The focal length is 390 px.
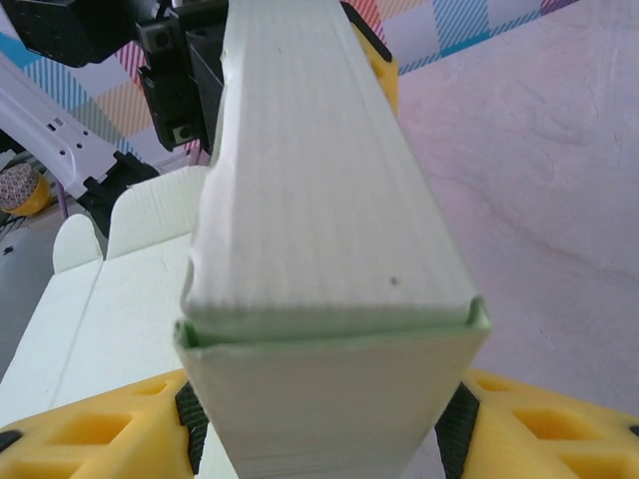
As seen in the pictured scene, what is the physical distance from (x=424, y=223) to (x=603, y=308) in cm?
30.8

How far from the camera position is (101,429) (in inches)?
2.79

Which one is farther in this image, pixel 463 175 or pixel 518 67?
pixel 518 67

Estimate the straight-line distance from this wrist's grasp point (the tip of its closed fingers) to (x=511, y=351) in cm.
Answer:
25.1

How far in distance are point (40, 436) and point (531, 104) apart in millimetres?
557

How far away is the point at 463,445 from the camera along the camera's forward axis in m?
0.08

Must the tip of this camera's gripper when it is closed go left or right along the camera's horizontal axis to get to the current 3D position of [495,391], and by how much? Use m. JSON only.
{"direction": "right", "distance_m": 0.033}

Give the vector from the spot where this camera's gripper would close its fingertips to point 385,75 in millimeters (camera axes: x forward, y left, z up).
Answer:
(72, -28, 105)

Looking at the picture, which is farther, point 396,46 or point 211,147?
point 396,46

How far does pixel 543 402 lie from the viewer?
0.07 meters

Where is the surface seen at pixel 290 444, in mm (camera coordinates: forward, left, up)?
(73, 5, -38)

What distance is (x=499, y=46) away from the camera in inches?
23.78

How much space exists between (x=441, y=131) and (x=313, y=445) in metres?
0.50

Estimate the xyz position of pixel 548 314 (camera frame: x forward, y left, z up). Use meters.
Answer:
(0.299, -0.180, -0.057)

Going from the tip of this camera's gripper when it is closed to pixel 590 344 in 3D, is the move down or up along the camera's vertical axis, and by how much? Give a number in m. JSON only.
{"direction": "down", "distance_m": 0.038}

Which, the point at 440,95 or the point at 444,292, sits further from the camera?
the point at 440,95

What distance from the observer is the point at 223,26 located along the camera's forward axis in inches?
6.17

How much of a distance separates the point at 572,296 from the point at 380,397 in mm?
306

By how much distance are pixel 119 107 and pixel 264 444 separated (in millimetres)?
785

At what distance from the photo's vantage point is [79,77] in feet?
2.19

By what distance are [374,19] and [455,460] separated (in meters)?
0.71

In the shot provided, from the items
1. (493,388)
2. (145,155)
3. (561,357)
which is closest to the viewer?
(493,388)

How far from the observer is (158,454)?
0.219 ft

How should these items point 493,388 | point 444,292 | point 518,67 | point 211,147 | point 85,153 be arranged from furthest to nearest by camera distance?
point 518,67
point 85,153
point 211,147
point 493,388
point 444,292

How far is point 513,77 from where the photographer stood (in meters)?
0.53

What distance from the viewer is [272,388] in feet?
0.19

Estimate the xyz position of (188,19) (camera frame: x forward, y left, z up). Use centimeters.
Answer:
(15.5, 5.1, 8.8)
